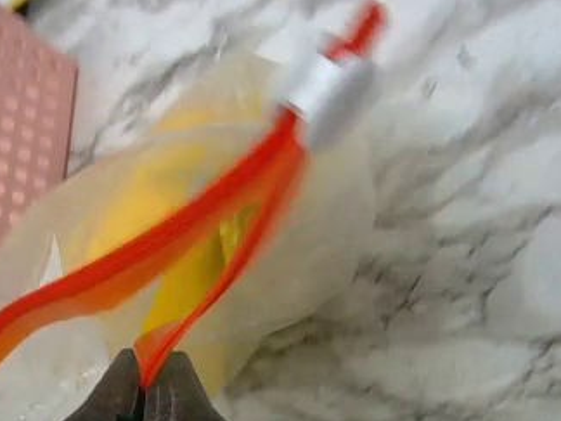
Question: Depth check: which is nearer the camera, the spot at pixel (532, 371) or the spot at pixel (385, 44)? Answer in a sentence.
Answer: The spot at pixel (532, 371) is nearer the lens.

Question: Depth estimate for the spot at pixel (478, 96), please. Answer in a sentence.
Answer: I'd say 12.2 inches.

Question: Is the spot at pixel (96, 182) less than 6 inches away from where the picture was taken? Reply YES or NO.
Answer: NO

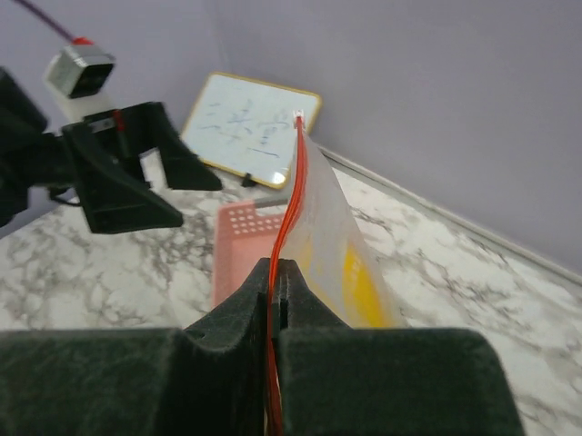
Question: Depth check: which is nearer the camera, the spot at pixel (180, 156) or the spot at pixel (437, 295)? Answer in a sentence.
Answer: The spot at pixel (180, 156) is nearer the lens.

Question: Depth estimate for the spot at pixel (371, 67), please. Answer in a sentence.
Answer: I'd say 24.4 inches.

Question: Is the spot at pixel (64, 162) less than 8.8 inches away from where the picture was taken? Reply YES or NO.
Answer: NO

